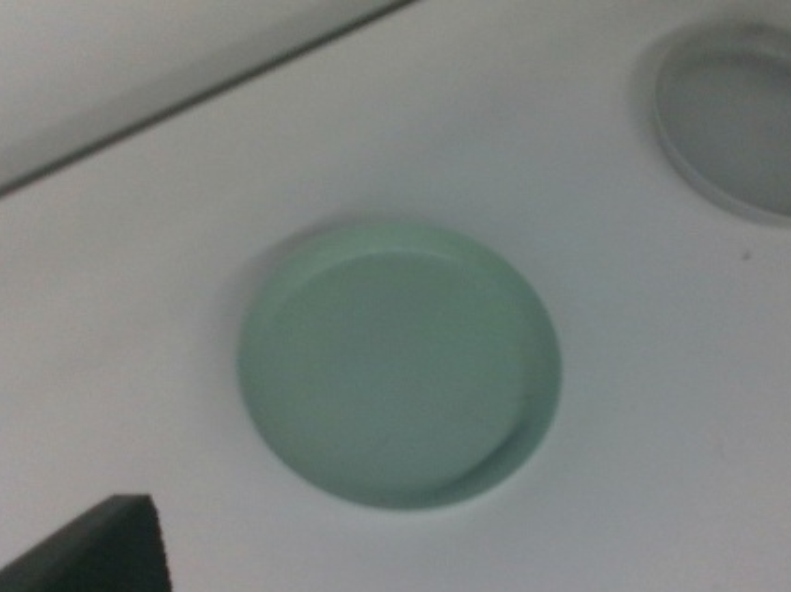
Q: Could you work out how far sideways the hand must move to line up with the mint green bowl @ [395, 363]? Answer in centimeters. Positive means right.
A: -4.2
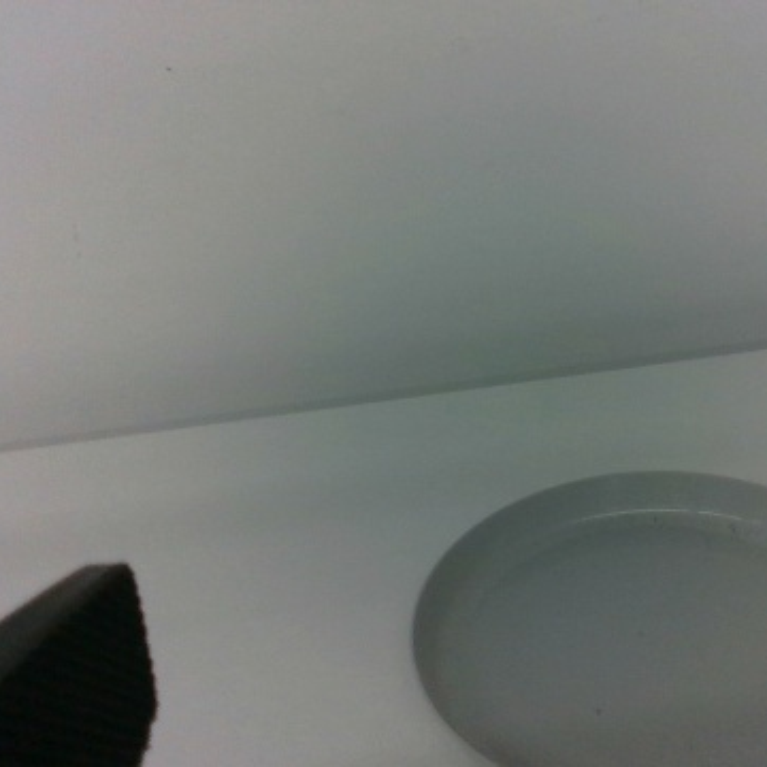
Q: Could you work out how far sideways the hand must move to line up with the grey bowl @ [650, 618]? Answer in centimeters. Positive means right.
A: 6.1
